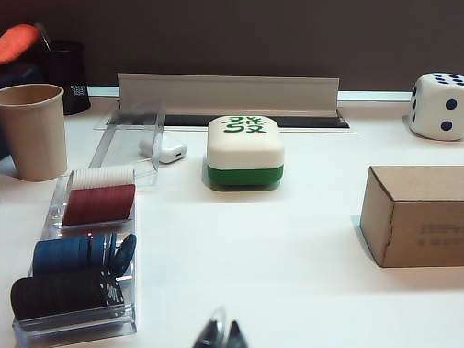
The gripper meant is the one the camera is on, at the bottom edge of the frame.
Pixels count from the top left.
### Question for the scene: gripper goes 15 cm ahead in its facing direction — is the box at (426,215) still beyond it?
yes

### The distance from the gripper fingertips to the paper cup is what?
approximately 41.9 cm

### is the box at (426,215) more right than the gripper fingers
yes

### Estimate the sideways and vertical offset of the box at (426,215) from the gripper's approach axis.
14.2 cm to the right, 12.0 cm down

